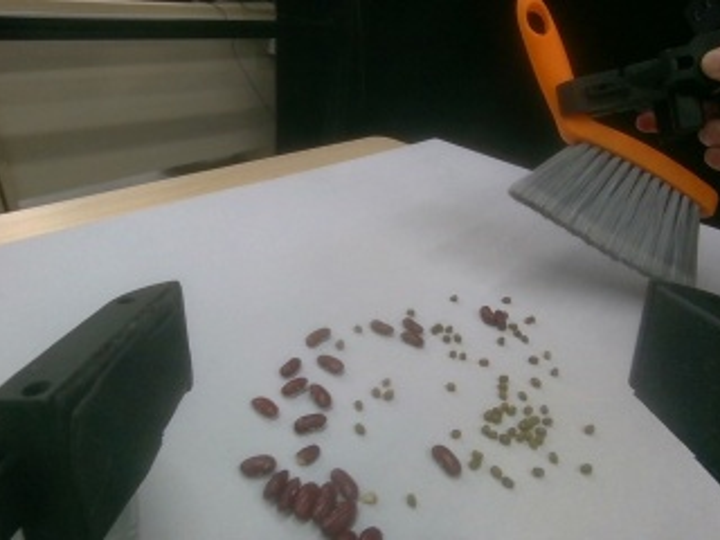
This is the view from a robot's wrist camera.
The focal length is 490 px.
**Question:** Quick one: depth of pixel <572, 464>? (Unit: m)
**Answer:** 0.231 m.

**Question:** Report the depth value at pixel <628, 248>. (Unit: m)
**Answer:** 0.333 m.

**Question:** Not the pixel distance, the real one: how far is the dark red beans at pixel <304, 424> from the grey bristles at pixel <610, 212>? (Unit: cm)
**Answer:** 25.4 cm.

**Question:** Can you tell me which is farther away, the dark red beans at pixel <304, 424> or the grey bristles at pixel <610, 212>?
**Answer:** The grey bristles.

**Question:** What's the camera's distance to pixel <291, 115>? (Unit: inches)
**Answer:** 64.0 in.

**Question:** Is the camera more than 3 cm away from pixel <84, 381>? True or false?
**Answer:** True.

